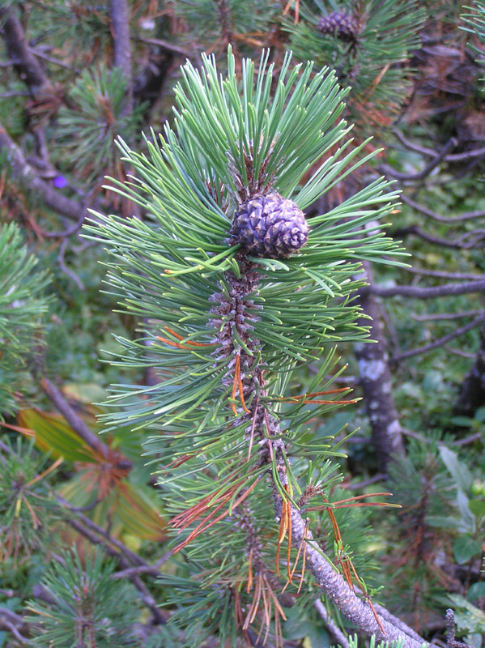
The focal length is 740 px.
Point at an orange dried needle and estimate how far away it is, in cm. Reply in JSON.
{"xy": [289, 533], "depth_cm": 33.0}
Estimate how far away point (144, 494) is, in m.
0.74
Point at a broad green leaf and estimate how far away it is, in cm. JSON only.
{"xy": [54, 435], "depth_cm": 72.1}
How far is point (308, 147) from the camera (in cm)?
32.5
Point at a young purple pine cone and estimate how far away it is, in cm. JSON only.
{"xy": [270, 226], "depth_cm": 30.7}
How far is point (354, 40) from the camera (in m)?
0.47
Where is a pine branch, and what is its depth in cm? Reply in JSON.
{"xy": [242, 324], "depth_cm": 33.2}
